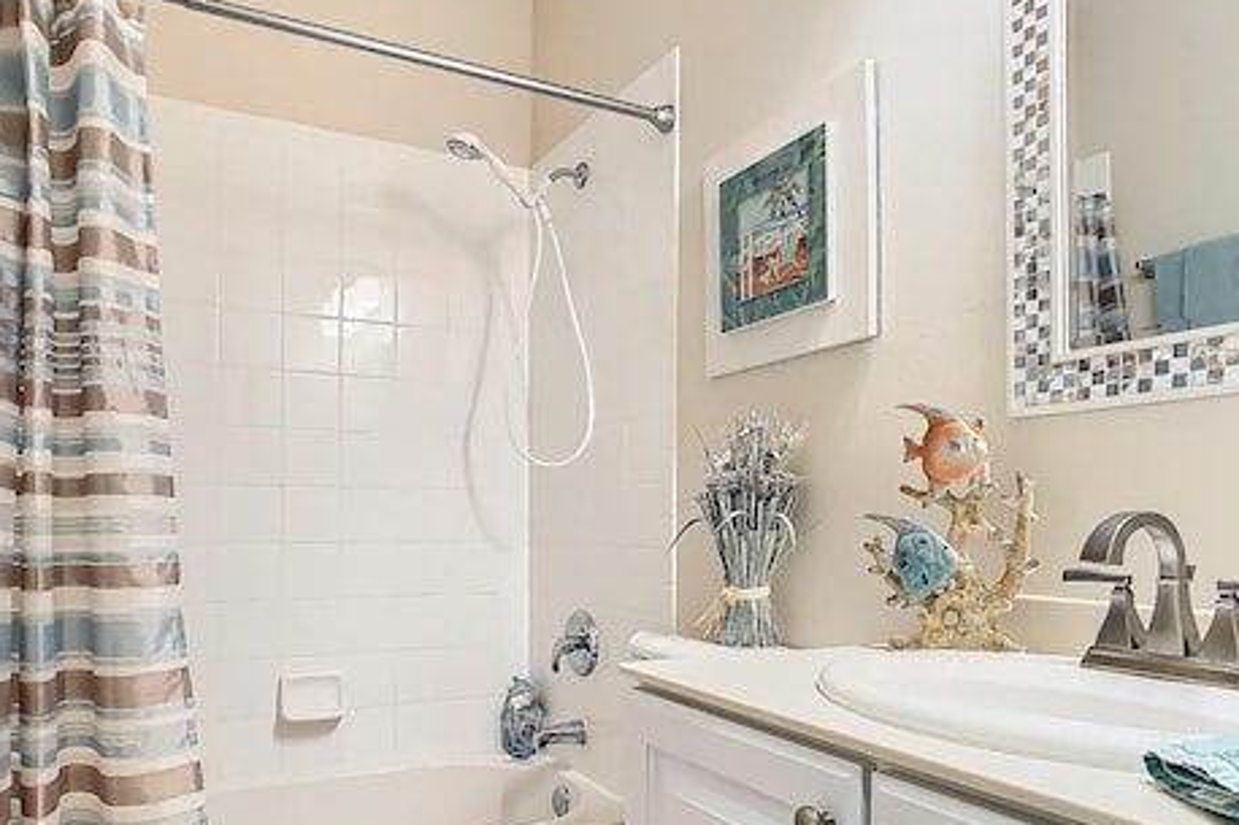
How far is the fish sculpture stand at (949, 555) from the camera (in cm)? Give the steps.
Endpoints: (949, 411), (949, 648)
True size ≈ 28.9 cm
Size in the image = 648 - 411 = 237 px
Focal length ≈ 840 px
Depth = focal length · true size / size in the image = 840 · 28.9 / 237 = 102.4 cm
